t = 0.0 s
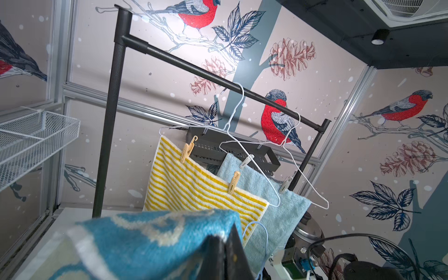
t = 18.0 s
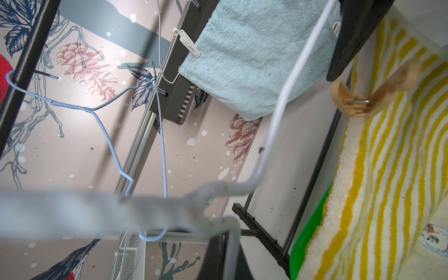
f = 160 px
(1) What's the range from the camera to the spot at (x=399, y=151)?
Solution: Approximately 16.1 cm.
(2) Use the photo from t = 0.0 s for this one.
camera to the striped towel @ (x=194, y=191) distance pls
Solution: Roughly 41.8 cm.
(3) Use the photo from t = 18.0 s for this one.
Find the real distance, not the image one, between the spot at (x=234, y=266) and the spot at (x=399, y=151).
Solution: It's about 20.5 cm.
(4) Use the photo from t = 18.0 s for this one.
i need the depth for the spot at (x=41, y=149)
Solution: Close to 44.6 cm.
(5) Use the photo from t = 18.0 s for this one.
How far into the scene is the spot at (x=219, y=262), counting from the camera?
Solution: Roughly 6.4 cm.
